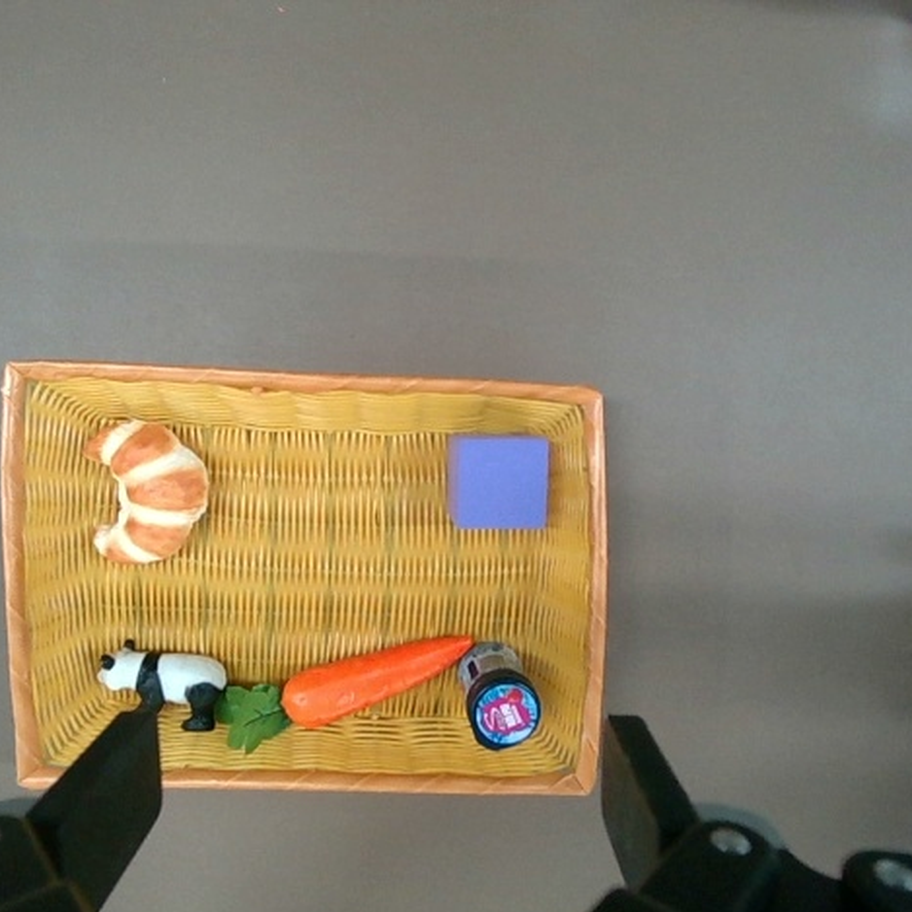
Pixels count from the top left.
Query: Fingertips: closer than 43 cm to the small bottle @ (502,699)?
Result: Yes
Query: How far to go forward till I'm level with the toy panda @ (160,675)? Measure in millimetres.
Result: 357 mm
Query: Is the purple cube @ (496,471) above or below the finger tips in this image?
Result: Above
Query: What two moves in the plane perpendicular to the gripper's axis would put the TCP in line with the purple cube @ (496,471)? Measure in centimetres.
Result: Right by 5.5 cm and up by 3.5 cm
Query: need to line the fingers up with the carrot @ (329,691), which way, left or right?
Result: Left
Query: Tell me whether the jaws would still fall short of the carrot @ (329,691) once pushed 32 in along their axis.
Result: No
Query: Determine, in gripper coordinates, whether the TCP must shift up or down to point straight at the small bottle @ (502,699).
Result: Down
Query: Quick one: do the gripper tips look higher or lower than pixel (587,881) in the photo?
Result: Higher
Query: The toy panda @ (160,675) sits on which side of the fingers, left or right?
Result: Left
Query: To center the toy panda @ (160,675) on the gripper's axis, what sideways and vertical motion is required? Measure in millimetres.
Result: Left by 179 mm and down by 111 mm
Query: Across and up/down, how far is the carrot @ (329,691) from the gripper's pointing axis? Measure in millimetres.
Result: Left by 60 mm and down by 123 mm
